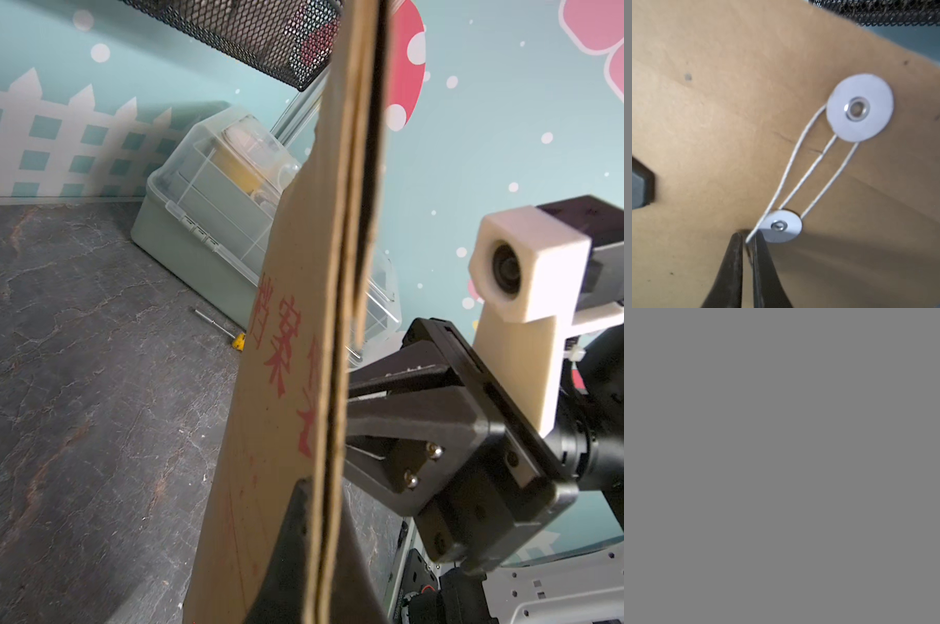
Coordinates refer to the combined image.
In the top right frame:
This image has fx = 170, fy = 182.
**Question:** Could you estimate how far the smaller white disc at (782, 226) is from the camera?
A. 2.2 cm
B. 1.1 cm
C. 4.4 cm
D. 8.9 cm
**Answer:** D

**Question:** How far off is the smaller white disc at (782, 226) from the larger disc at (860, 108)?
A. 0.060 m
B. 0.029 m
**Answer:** A

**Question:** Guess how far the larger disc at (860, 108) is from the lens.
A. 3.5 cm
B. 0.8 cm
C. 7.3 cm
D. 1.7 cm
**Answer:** C

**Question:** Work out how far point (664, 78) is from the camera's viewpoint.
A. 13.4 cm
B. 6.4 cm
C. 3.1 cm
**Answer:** B

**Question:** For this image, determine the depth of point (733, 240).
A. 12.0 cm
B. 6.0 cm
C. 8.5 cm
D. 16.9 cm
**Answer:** C

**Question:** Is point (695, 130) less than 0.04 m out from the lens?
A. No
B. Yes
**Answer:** A

